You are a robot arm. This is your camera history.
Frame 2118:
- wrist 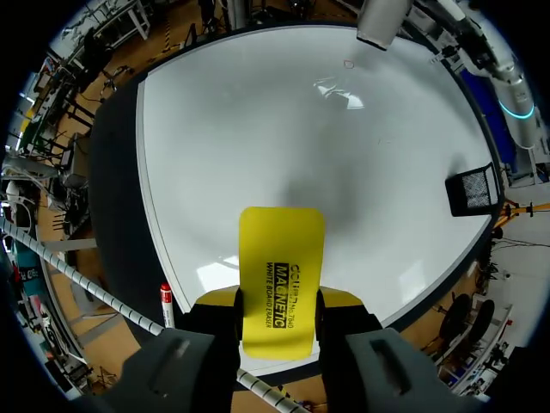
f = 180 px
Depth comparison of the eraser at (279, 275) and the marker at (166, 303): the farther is the marker.
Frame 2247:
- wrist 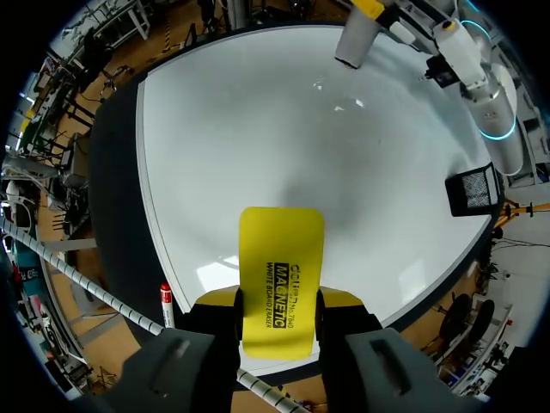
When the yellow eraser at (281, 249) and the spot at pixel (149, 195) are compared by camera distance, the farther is the spot at pixel (149, 195).
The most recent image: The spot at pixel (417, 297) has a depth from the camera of 21 centimeters.
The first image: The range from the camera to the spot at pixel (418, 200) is 22 centimeters.
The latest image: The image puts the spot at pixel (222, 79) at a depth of 22 centimeters.
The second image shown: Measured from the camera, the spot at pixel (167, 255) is 20 centimeters away.
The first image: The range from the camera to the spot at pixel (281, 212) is 10 centimeters.
